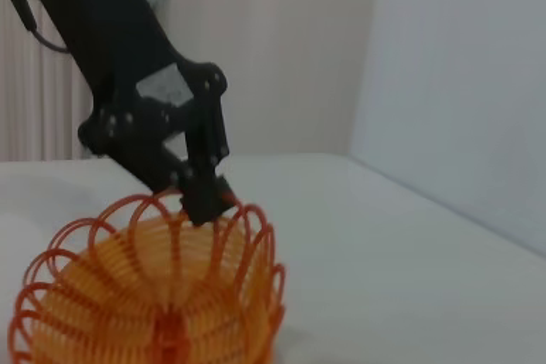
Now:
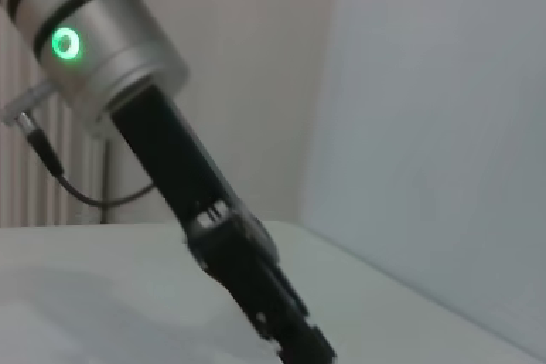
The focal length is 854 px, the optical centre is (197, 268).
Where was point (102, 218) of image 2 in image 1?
hidden
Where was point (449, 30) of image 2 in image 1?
out of view
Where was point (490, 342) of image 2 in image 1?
[542, 267]
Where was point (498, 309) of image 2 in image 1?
out of view
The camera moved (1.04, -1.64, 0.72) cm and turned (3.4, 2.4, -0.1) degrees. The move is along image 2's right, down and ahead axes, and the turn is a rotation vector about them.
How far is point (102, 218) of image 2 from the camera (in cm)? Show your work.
Same point in image 1: hidden, so can't triangulate
Depth ~ 188.3 cm
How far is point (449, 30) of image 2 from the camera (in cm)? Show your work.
Same point in image 1: out of view, so can't triangulate
Depth ~ 65.6 cm
